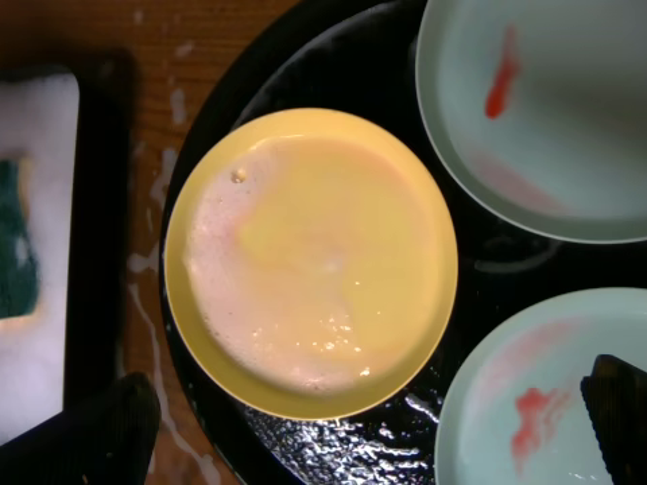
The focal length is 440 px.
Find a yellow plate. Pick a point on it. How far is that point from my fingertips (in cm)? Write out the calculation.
Where the fingertips would meet: at (359, 401), depth ~ 9.5 cm
Yellow plate: at (324, 123), depth ~ 26.2 cm
Ahead = object depth - fingertip depth = 26.2 - 9.5 = 16.7 cm
Right of the fingertips ~ -2.1 cm
Down from the fingertips ~ -10.5 cm
Total distance = sqrt(ahead**2 + right**2 + down**2) = sqrt(16.7**2 + (-2.1)**2 + (-10.5)**2) = 19.8 cm
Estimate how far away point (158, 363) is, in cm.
31.1
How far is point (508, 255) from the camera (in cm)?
24.4
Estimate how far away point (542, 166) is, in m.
0.234
